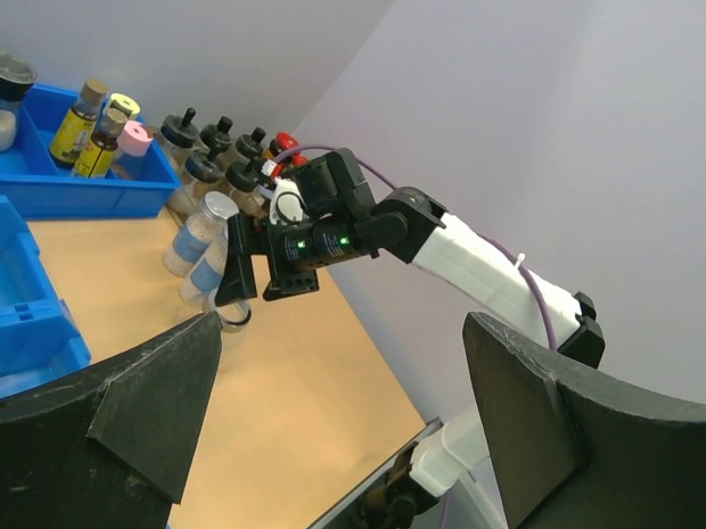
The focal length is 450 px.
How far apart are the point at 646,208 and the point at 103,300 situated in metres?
0.810

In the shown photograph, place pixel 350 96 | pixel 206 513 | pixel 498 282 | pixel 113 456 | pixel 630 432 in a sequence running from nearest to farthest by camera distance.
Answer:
pixel 630 432 < pixel 113 456 < pixel 498 282 < pixel 206 513 < pixel 350 96

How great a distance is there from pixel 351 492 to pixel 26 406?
686mm

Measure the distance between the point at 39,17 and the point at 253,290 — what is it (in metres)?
0.474

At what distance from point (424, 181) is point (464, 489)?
1.992ft

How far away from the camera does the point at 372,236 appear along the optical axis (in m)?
0.453

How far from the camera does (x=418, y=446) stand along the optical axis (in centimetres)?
61.5

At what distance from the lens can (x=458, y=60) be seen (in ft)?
2.738

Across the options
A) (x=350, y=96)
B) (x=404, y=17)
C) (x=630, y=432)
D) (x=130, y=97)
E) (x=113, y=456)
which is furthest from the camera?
(x=350, y=96)

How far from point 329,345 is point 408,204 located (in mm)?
479

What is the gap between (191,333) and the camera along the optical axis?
12.6 centimetres

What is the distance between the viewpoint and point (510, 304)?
44.8cm

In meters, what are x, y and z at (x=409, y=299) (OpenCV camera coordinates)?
(0.118, 0.074, 0.928)

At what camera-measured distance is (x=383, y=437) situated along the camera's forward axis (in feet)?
2.600

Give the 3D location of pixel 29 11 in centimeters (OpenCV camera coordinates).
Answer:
(-42.1, -32.8, 58.7)

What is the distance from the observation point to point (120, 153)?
0.688 m

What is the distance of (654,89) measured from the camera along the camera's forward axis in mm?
664

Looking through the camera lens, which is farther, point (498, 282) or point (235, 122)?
point (235, 122)

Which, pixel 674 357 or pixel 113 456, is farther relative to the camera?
pixel 674 357

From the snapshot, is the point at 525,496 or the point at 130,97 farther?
the point at 130,97

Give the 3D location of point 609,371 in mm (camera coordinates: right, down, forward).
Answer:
(425, 177, 723)

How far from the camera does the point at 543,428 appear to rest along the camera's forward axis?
90 millimetres

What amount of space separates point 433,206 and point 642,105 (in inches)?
17.45
